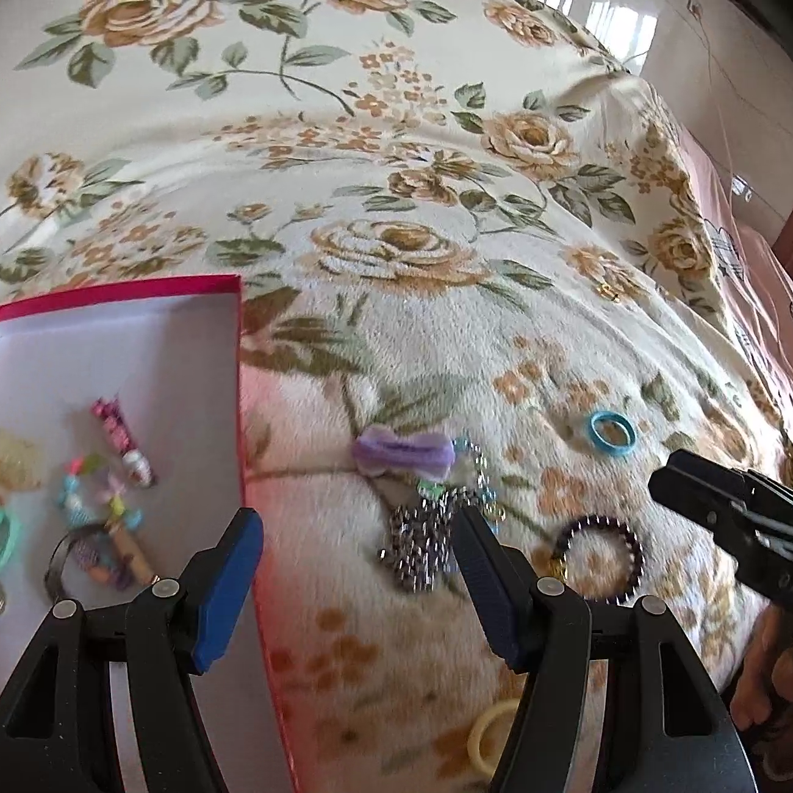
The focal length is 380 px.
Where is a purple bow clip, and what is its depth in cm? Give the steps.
Pixel: (380, 450)
Edges: (352, 448), (455, 456)
Span in pixels = sqrt((455 - 352)**2 + (456 - 448)**2) = 103 px
True span ~ 5.0 cm
Depth = focal length * true span / span in pixels = 380 * 5.0 / 103 = 18.4 cm
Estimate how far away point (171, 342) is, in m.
0.21
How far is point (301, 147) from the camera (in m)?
0.36
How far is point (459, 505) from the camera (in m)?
0.18
